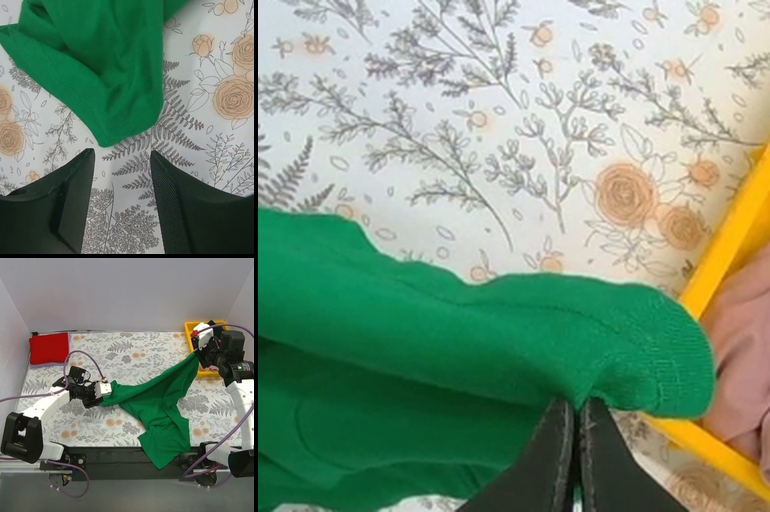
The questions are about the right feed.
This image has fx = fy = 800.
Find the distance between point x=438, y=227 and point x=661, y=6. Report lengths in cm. 20.7 centimetres
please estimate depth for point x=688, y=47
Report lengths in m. 0.509 metres
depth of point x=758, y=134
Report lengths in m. 0.509 metres
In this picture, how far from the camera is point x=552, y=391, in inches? 5.9 inches
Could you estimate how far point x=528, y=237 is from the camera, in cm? 45.6 centimetres
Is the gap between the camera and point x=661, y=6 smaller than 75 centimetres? yes
